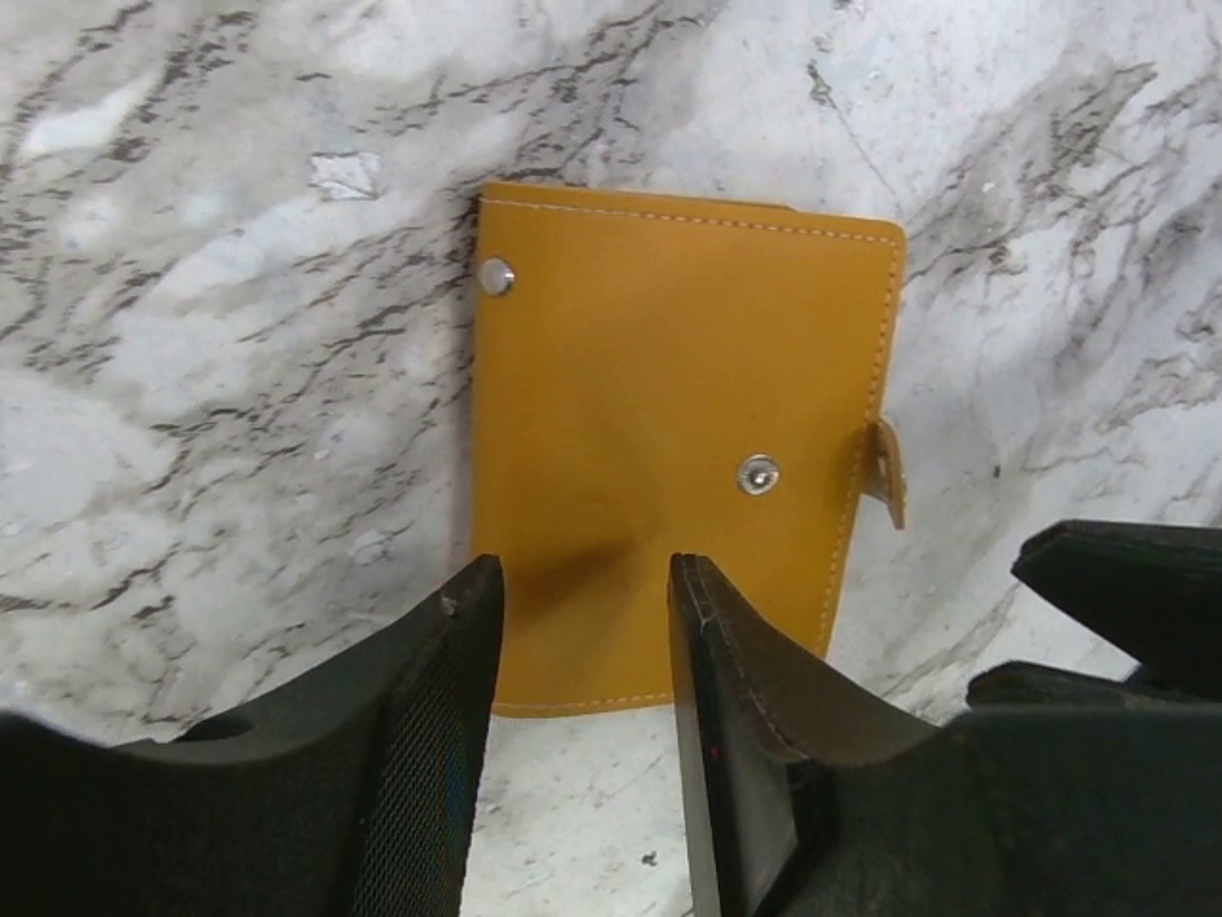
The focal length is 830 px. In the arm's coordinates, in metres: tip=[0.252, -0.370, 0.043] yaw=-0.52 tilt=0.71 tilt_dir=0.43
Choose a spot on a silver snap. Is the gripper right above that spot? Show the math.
Silver snap: pixel (757, 472)
Where the gripper would land: (554, 543)
Offset right in the image ≈ 0.042 m
Offset up in the image ≈ 0.010 m
Image right, in the arm's axes = (cos(yaw), sin(yaw)) = (cos(-0.52), sin(-0.52)) = (0.868, -0.497)
Image up, in the arm's axes = (-sin(yaw), cos(yaw)) = (0.497, 0.868)
Move = offset right × image right + offset up × image up = 0.042 × (0.868, -0.497) + 0.010 × (0.497, 0.868) = (0.041, -0.012) m
Goal = tip + move = (0.252, -0.370) + (0.041, -0.012) = (0.293, -0.382) m
Distance to move = √(0.041² + (-0.012)²) = 0.043 m
Lined up (within 0.02 m)? 0.043 ≥ 0.02, so no
